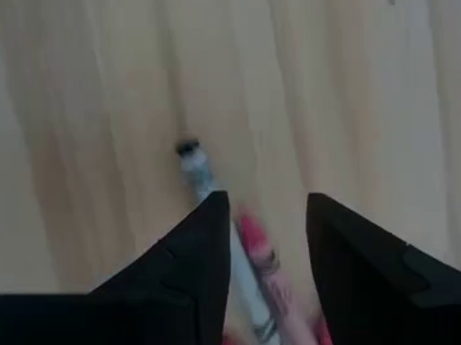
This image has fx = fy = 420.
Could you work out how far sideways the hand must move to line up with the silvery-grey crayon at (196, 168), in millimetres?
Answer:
22 millimeters to the left
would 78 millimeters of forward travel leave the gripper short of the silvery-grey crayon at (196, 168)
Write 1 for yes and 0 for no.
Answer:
0
